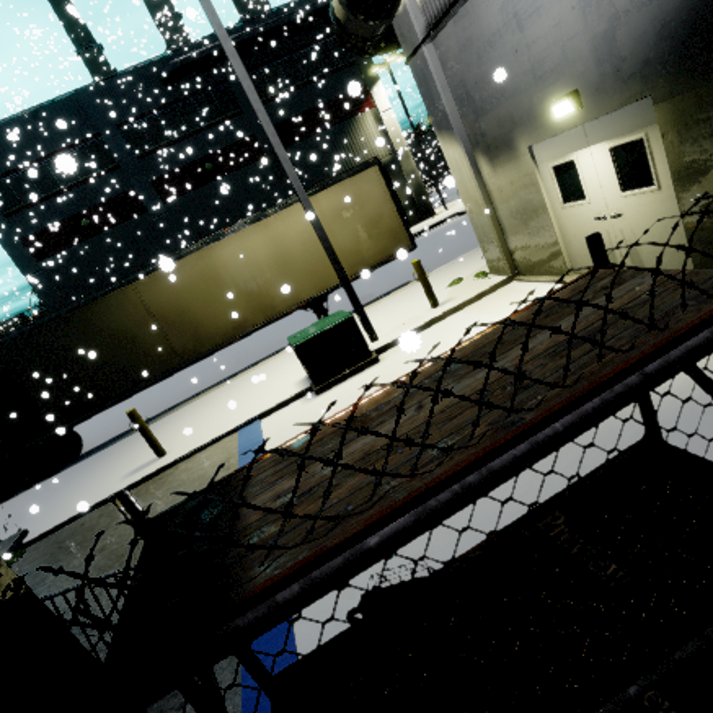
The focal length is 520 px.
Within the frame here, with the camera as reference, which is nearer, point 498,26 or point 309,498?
point 309,498

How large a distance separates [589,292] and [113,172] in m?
36.4

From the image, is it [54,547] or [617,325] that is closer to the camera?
[617,325]

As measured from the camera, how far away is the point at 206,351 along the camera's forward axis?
1555cm

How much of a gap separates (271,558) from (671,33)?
713 centimetres

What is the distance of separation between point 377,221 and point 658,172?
9.79m

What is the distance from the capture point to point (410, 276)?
1997 cm

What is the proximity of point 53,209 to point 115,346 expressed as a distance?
22829 millimetres

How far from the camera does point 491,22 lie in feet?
28.6

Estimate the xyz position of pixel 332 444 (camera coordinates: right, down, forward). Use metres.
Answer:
(-0.09, 0.37, 2.14)

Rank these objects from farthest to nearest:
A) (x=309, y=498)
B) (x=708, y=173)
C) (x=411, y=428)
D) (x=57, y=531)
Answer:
(x=57, y=531)
(x=708, y=173)
(x=411, y=428)
(x=309, y=498)

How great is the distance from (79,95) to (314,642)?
119 ft

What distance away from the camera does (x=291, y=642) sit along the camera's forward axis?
4.30m

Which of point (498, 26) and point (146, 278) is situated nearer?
point (498, 26)

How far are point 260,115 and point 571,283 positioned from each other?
9.74 meters

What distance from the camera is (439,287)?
1413 centimetres

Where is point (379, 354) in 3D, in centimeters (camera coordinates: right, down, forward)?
(55, 1, 1139)

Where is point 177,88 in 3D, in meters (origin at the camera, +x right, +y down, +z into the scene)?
(-10.36, -15.64, 33.71)

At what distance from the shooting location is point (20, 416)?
48.7 ft

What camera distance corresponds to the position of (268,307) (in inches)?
619

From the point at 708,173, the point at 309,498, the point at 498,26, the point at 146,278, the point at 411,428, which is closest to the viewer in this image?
the point at 309,498

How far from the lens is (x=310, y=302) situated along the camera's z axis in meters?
15.9

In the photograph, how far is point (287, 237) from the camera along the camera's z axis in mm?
15546
